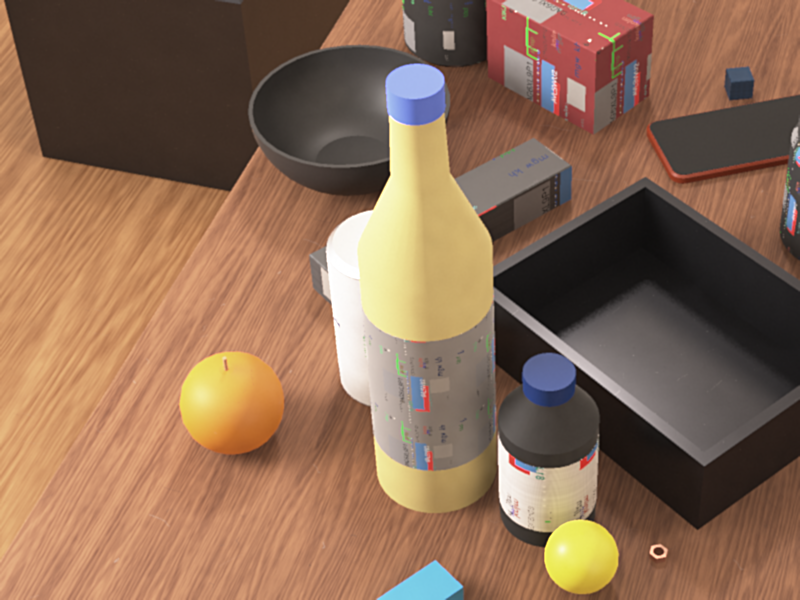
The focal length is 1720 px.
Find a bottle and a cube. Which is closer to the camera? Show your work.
Bottle: at (428, 314), depth: about 94.6 cm
Cube: at (739, 83), depth: about 133.8 cm
Depths: 94.6 < 133.8
Answer: bottle
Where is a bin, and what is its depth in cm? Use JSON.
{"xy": [664, 343], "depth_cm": 115.5}
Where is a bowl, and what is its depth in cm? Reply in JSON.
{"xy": [330, 118], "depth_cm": 134.1}
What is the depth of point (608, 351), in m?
1.153
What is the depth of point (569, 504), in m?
1.015
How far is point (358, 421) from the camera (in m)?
1.122
